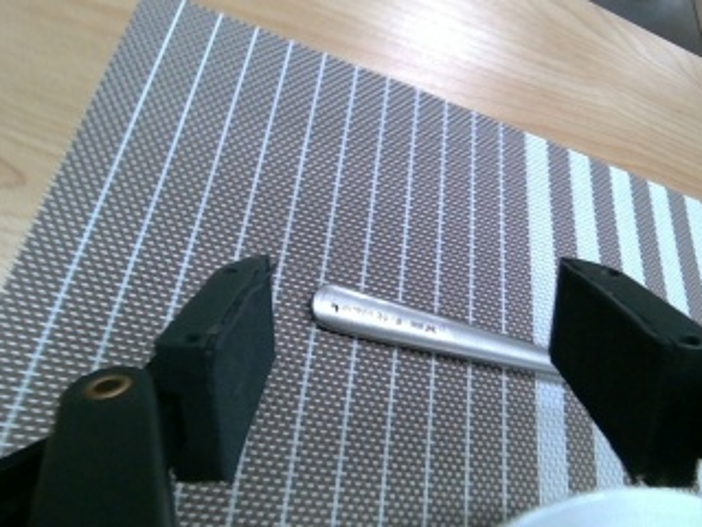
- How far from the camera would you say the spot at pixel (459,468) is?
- about 13.5 centimeters
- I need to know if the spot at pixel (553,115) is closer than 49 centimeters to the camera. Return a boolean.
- true
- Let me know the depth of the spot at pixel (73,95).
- about 14.3 centimeters
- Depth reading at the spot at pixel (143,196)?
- about 13.8 centimeters
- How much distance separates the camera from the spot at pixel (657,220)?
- about 20.5 centimeters
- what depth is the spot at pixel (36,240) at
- about 12.5 centimeters
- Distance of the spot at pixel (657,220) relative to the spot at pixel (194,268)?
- about 19.5 centimeters
